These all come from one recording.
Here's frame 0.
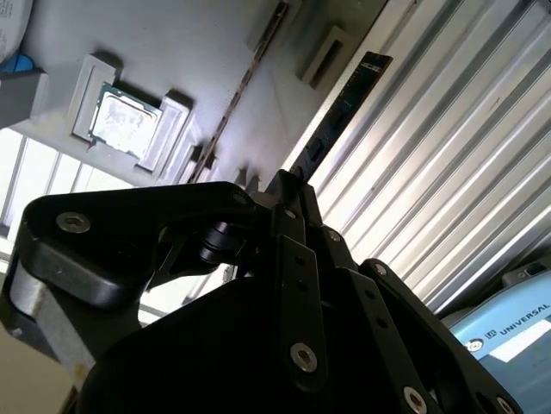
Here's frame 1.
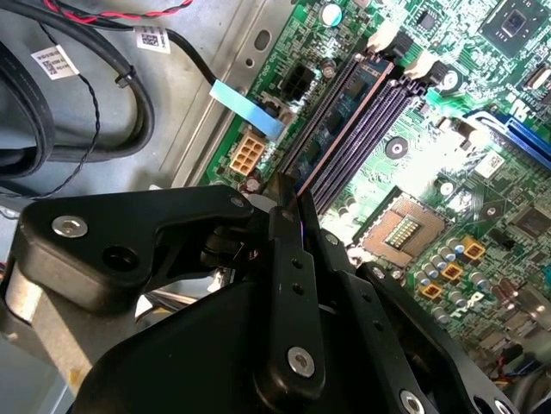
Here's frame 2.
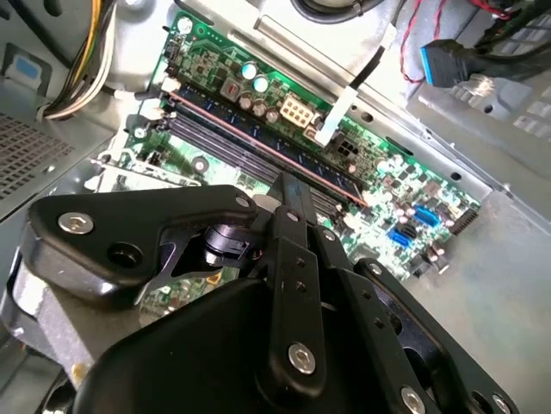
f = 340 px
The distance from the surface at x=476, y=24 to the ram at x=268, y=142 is 143 millimeters.
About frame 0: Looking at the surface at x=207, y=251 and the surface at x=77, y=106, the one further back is the surface at x=77, y=106.
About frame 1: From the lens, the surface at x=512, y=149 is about 181 millimeters away.
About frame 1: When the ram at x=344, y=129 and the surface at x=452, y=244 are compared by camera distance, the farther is the surface at x=452, y=244.
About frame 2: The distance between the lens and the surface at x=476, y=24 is 201 millimeters.
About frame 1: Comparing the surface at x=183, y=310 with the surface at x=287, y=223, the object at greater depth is the surface at x=287, y=223.
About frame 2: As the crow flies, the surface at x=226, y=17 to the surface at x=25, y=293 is 181 millimeters.
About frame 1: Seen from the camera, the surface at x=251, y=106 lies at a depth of 147 millimeters.
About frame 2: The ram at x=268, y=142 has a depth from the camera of 202 millimeters.
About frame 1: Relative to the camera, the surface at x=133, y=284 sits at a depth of 66 millimeters.
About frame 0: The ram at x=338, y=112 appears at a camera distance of 143 millimeters.
